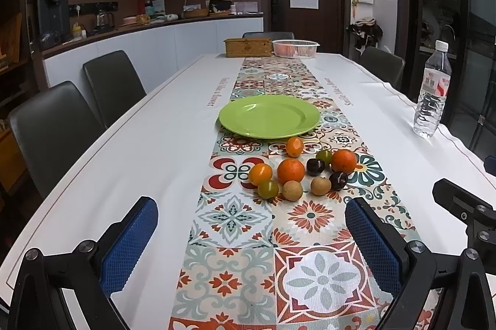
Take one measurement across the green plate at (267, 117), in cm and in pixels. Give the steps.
True size ≈ 21.7 cm
Opposite edges: (219, 116), (319, 116)
Size in pixels = 319 − 219 = 100 px
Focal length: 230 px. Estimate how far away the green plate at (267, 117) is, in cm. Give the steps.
Depth = focal length × true size ÷ size in pixels = 230 × 21.7 ÷ 100 = 49.9 cm
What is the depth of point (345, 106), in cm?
57.6
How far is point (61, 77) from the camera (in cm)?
73.4
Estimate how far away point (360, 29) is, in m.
1.985
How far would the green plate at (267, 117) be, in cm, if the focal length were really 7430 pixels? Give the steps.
Depth = focal length × true size ÷ size in pixels = 7430 × 21.7 ÷ 100 = 1612.3 cm
